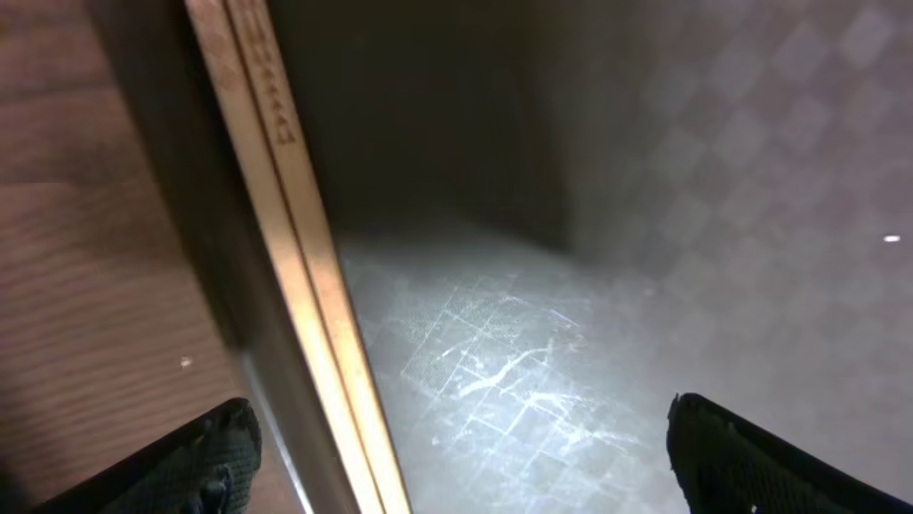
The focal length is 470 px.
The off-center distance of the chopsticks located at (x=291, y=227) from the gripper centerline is 1.7 inches left.
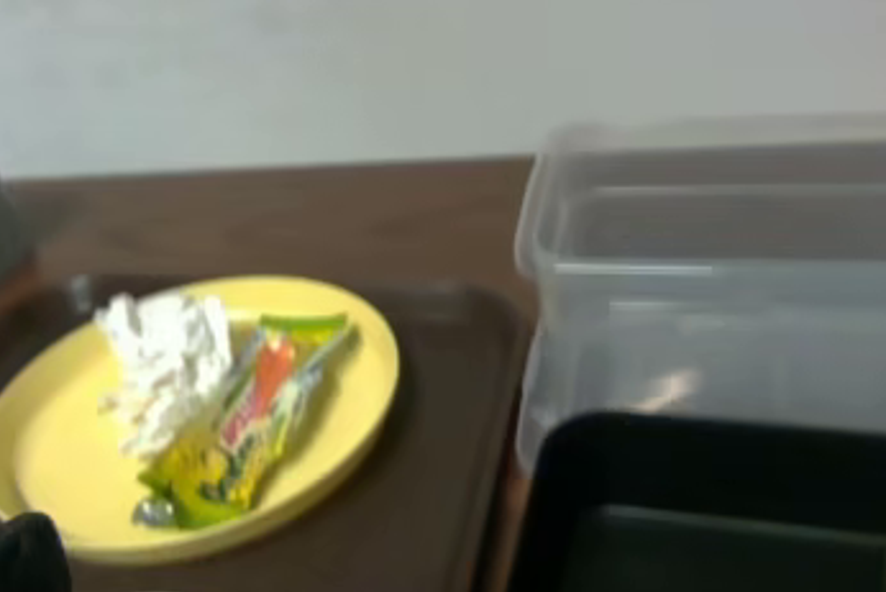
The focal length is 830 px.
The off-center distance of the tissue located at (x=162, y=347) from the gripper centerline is 5.4 inches left.
